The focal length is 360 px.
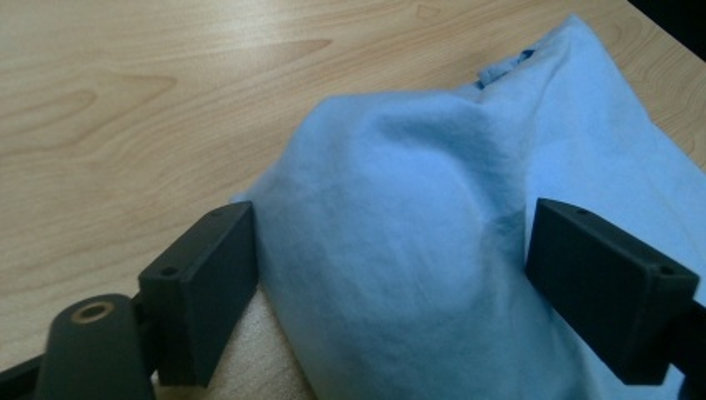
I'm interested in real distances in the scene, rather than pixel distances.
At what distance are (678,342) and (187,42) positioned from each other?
0.168 meters

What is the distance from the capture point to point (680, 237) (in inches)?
4.40

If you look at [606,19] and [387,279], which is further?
[606,19]

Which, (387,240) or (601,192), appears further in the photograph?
(601,192)

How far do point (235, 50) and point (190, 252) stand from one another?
0.109 m

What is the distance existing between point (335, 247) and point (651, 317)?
55 mm

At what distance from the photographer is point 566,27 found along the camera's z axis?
14.0 cm

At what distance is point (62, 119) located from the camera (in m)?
0.110

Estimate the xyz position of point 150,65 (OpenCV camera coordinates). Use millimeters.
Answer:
(-73, -48, 130)

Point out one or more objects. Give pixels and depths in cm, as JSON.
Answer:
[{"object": "cloth", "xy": [432, 232], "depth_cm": 6.5}]

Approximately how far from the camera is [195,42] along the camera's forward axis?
0.142 metres

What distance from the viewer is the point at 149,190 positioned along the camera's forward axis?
0.107m

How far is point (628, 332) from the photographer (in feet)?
0.209

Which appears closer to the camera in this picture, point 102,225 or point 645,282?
point 645,282

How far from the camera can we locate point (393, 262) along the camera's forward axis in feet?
0.203

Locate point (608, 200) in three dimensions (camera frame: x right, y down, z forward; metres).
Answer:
(0.075, 0.000, 0.105)

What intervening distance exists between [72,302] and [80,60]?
84 millimetres

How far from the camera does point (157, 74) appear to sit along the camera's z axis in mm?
129
